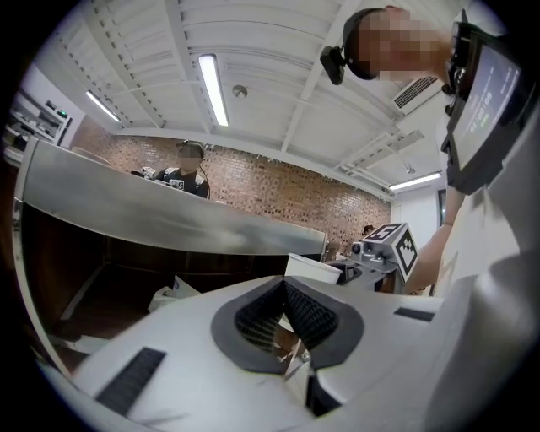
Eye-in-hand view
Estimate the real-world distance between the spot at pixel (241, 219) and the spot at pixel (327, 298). 16.8 centimetres
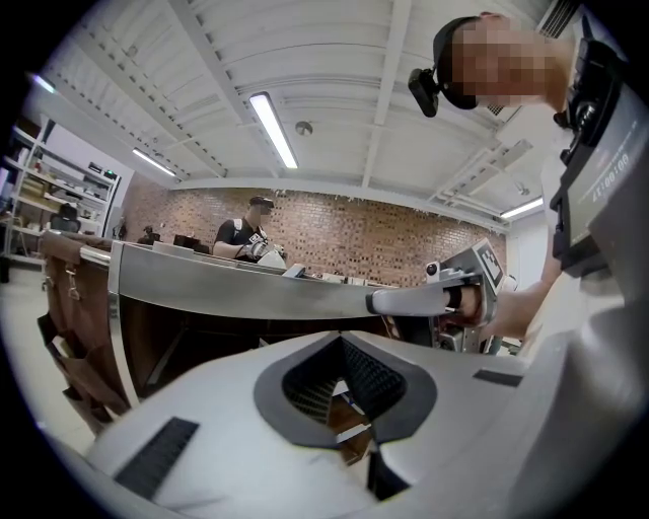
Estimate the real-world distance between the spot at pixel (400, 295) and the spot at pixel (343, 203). 253.4 centimetres
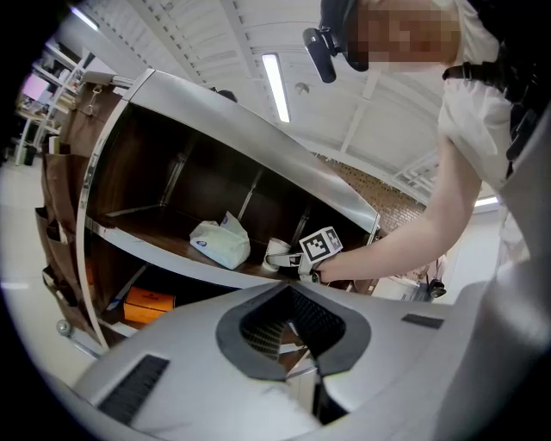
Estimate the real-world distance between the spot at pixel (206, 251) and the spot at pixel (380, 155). 289.6 centimetres
